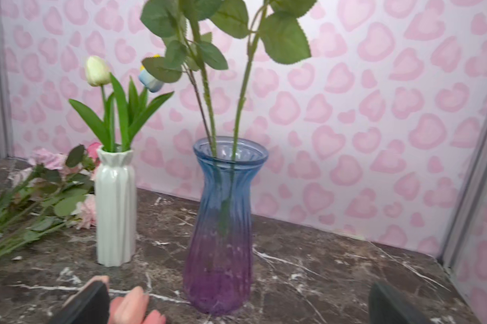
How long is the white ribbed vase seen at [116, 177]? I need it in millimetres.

178

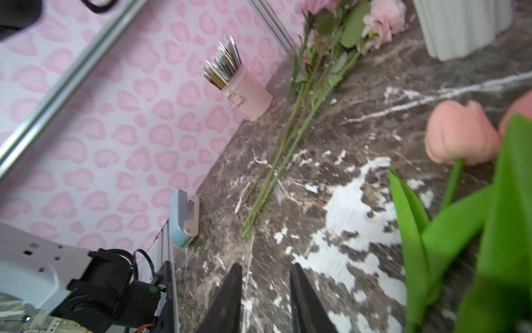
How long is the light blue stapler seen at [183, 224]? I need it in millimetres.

141

